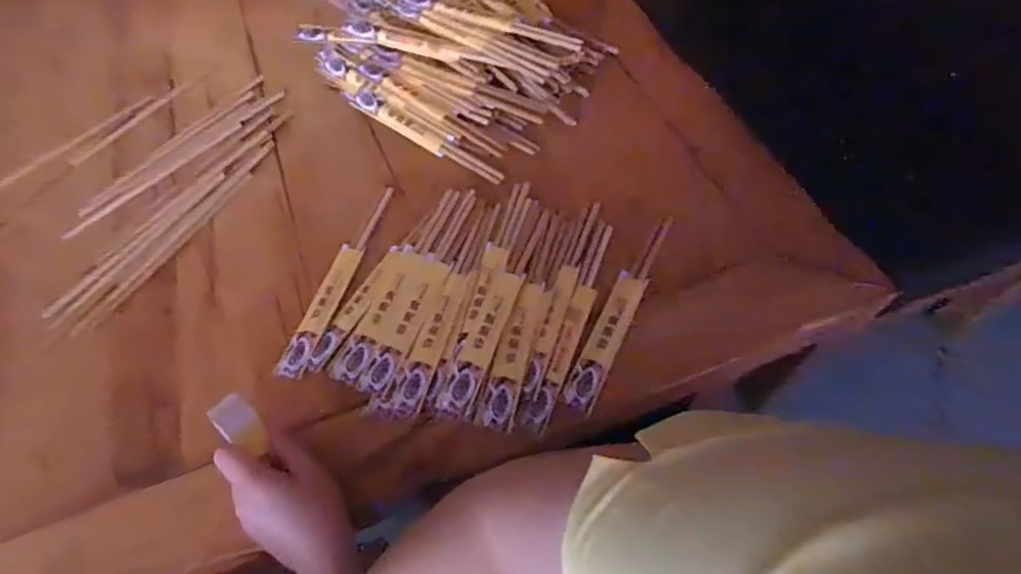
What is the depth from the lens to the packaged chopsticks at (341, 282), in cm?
60.4
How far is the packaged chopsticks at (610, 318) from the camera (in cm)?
57.0
